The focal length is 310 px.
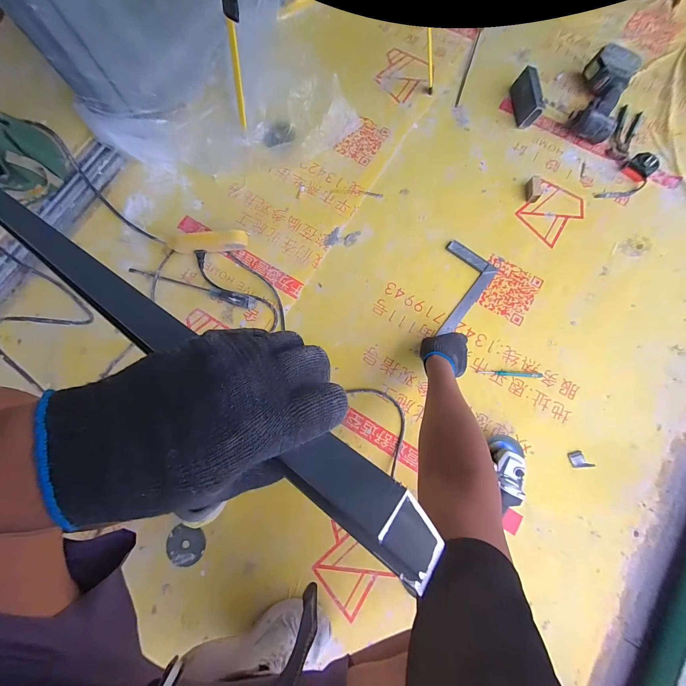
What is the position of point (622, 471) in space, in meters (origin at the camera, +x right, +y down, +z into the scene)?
(0.594, 0.274, 0.664)

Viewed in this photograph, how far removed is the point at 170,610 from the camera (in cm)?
63.3

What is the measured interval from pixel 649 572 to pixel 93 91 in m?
1.574

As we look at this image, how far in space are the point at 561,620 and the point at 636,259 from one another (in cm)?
81.1

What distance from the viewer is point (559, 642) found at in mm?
600

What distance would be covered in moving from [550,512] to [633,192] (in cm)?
80.8

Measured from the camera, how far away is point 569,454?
68.4cm

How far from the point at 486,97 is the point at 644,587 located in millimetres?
1200

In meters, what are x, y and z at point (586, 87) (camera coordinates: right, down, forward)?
(0.658, -0.691, 0.843)

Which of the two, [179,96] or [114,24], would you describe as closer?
[114,24]

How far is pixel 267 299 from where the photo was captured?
2.541 ft

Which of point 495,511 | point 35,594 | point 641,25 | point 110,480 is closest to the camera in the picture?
point 110,480

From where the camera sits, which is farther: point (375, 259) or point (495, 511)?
point (375, 259)

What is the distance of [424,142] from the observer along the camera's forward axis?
0.845 meters

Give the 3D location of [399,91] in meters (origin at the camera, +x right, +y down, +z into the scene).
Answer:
(0.158, -0.700, 0.868)

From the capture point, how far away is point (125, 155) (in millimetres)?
830

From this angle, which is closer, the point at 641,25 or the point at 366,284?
the point at 366,284

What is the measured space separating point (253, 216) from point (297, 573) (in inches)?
33.15

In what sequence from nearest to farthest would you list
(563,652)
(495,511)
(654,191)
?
(495,511) < (563,652) < (654,191)

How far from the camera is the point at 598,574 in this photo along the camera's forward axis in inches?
24.39

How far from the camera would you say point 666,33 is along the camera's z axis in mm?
856

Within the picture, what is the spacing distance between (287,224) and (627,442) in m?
0.931

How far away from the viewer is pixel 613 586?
614mm
